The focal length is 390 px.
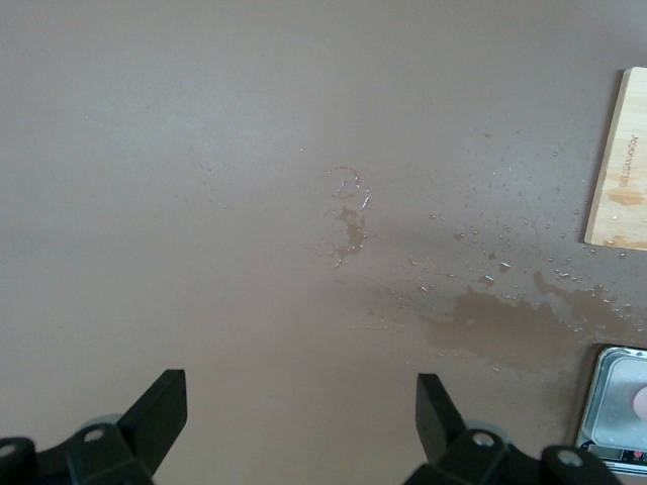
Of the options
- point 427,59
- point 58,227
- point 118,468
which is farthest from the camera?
point 58,227

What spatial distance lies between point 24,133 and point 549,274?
777mm

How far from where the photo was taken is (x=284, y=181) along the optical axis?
1.815ft

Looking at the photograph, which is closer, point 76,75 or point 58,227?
point 76,75

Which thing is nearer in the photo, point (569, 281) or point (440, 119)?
point (440, 119)

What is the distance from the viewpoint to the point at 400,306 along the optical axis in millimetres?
584

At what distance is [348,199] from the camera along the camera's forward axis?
55.7 centimetres

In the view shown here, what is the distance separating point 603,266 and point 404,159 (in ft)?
1.099

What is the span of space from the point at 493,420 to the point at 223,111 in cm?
62.0

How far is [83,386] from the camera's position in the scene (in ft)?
1.991

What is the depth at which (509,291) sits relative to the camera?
57.9 centimetres

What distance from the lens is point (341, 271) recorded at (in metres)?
0.575

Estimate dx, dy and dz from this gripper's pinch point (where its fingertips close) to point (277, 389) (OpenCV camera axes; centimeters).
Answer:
(-6.6, 15.9, 44.3)

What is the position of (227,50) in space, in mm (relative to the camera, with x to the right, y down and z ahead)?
(-133, -265, 524)

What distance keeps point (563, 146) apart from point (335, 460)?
0.586 metres

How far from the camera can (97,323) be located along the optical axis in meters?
0.590

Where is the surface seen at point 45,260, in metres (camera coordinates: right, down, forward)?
(-0.414, 0.020, 0.573)

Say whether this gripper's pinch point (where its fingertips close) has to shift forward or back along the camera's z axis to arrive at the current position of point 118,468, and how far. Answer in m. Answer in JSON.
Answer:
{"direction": "back", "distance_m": 0.079}

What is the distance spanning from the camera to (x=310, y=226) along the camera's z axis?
564 millimetres

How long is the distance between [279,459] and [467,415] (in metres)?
0.308

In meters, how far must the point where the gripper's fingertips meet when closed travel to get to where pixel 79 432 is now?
0.083

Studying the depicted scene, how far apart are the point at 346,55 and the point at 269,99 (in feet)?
0.391

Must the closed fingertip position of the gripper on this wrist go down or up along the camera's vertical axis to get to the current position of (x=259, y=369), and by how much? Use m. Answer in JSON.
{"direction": "down", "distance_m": 0.126}

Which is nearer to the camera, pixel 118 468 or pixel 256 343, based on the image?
pixel 118 468

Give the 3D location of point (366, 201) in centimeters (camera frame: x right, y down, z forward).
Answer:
(5.7, -6.4, 55.8)

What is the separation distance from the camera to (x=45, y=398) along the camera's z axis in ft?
2.003

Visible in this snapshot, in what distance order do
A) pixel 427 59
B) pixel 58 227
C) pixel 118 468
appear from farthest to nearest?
1. pixel 58 227
2. pixel 427 59
3. pixel 118 468
